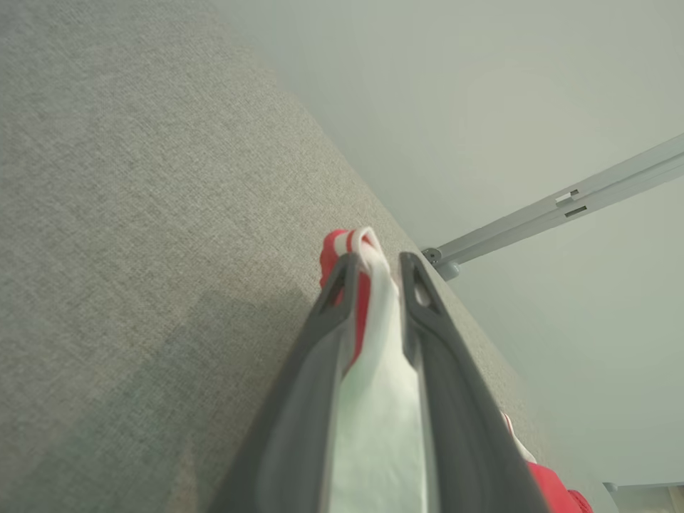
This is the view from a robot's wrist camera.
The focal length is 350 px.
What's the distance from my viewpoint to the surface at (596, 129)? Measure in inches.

It's about 18.7 inches away.

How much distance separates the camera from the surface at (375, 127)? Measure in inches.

Depth: 23.2 inches.

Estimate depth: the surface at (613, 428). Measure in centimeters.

80.5 centimeters or so.

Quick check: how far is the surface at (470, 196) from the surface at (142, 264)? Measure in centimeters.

The distance is about 56.1 centimeters.

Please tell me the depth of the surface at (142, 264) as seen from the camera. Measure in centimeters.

About 14.7 centimeters.

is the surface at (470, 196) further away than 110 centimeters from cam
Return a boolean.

False

